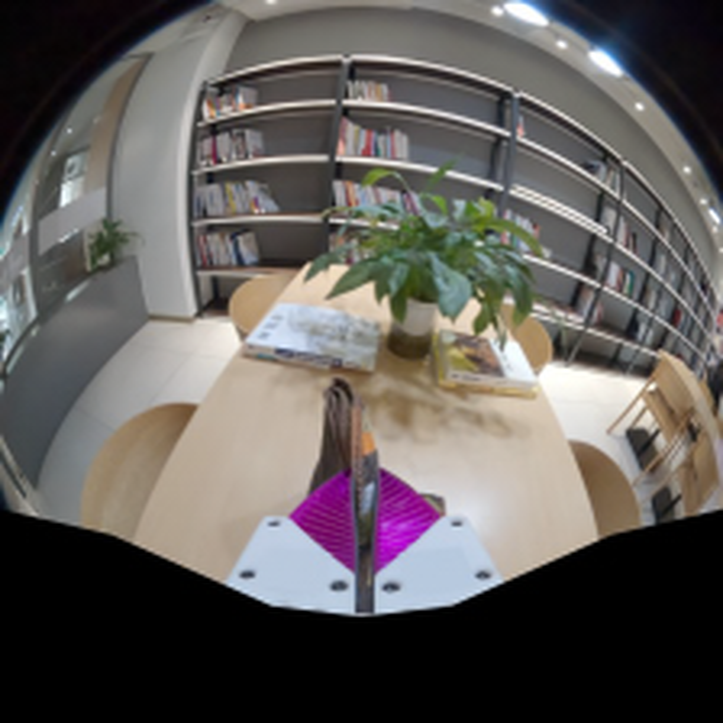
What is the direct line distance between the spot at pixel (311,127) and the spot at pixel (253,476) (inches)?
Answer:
Roughly 81.8 inches.
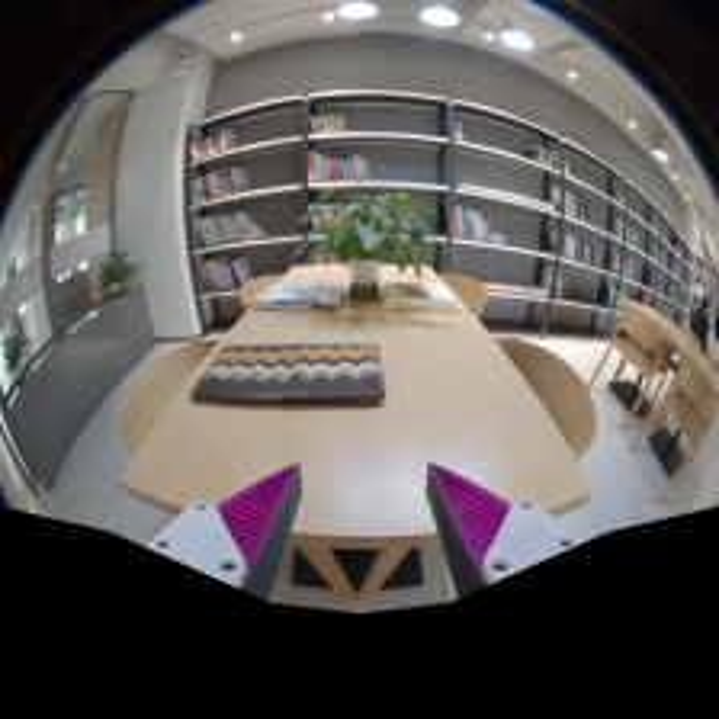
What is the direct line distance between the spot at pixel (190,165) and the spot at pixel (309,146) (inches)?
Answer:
Roughly 40.9 inches.
